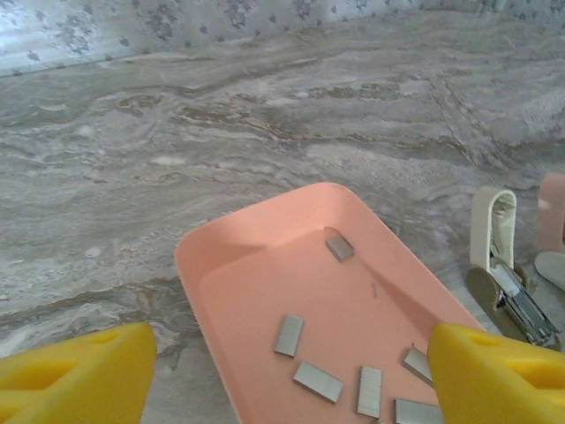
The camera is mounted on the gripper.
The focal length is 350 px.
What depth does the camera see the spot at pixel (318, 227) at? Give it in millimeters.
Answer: roughly 278 mm
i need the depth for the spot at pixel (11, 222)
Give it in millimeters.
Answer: roughly 281 mm
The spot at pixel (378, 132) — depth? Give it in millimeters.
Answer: roughly 376 mm
